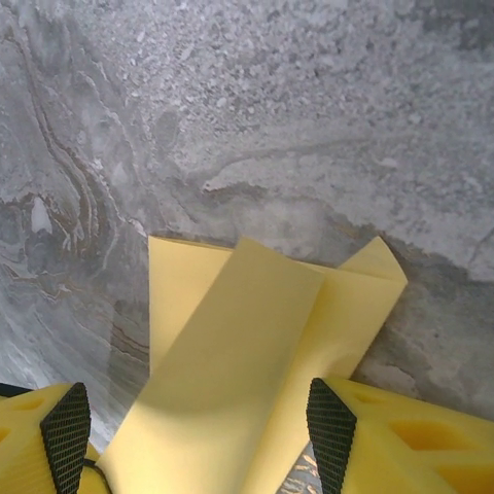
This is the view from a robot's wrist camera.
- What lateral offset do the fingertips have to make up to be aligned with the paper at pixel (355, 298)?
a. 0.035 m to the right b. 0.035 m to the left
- a
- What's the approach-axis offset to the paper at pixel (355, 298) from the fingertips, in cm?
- 0.7 cm
